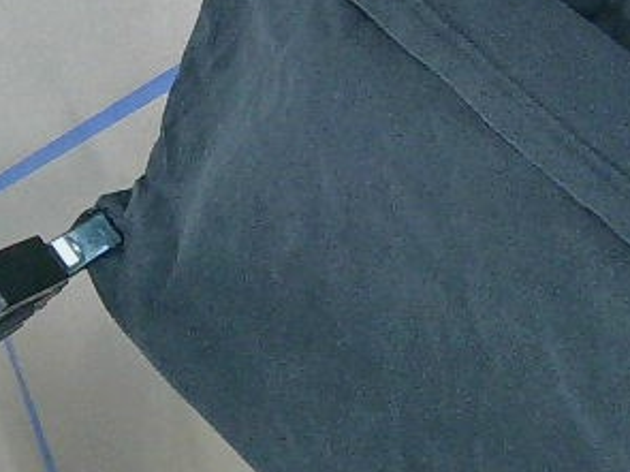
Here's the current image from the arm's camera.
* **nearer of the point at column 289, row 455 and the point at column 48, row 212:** point at column 289, row 455
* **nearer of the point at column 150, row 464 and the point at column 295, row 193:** point at column 295, row 193
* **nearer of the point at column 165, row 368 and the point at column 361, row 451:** point at column 361, row 451
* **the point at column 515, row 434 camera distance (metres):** 0.420
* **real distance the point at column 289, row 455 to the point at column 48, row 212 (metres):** 0.230
